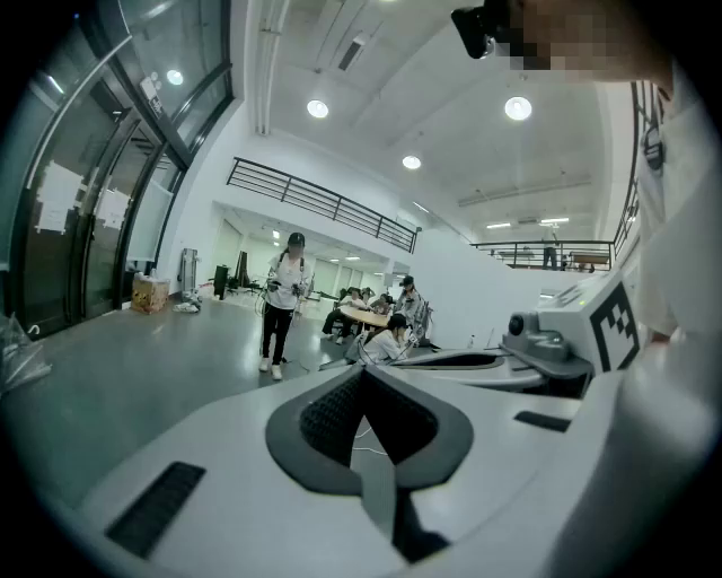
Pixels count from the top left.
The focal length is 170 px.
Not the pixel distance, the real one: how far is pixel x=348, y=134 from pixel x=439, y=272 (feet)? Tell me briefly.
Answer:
They're about 17.3 ft apart.
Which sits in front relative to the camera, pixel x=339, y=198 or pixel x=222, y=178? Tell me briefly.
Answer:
It looks like pixel x=222, y=178 is nearer.
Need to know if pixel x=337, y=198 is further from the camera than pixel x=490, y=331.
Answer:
Yes.
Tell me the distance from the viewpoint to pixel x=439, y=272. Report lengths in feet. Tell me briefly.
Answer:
17.1 ft or so.
